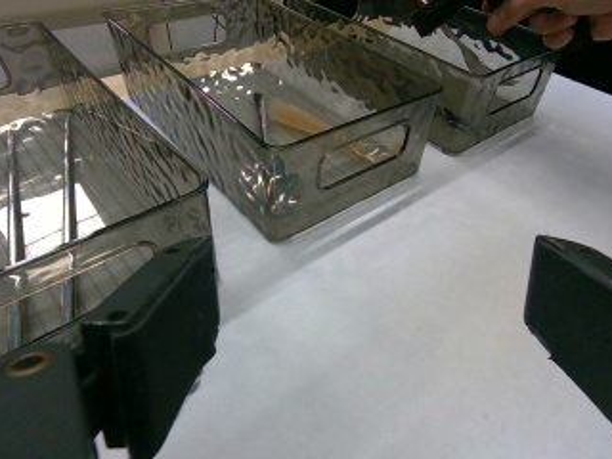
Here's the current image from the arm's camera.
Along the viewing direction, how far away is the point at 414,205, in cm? It's roughly 31.6 centimetres from the lens.
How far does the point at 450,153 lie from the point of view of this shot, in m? Depth: 0.370 metres.
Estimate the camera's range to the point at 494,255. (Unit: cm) Its depth is about 28.0 centimetres.
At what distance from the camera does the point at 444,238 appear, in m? Its depth is about 0.291 metres.
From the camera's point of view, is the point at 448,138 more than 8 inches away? yep
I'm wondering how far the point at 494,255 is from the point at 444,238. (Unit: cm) About 3.6 centimetres apart.
